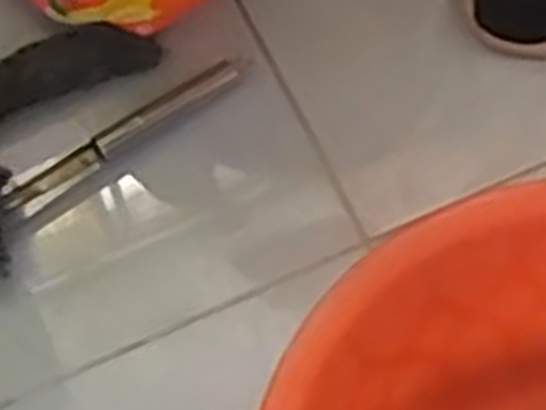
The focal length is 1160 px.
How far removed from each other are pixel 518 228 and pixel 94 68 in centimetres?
30.5

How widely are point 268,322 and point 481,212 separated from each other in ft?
0.56

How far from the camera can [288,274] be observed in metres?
0.73

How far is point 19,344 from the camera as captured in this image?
713mm

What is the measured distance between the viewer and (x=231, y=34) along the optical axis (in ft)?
2.67

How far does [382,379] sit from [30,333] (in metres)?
0.22

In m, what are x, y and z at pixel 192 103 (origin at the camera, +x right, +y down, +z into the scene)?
(-0.054, -0.067, 0.774)

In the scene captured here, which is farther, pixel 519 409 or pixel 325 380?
pixel 519 409

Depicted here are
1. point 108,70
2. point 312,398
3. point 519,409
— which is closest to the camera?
point 312,398

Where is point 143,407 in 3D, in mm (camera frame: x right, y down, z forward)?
(-78, 122, 709)

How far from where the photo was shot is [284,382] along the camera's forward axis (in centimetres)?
58.1

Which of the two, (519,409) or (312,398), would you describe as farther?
(519,409)

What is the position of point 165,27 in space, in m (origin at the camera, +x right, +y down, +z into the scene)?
(-0.073, -0.120, 0.787)

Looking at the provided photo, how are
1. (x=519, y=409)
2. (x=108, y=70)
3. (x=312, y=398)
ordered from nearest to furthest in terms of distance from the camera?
(x=312, y=398), (x=519, y=409), (x=108, y=70)

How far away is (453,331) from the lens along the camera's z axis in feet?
2.22

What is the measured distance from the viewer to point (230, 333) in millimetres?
719

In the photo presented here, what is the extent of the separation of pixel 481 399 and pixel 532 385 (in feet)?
0.11

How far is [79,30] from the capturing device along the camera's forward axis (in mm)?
762

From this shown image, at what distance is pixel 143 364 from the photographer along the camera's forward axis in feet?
2.33

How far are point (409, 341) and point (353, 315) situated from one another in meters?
0.06

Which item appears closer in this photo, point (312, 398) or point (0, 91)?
point (312, 398)

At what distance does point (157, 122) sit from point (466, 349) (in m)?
0.25

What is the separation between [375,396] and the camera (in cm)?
65.3
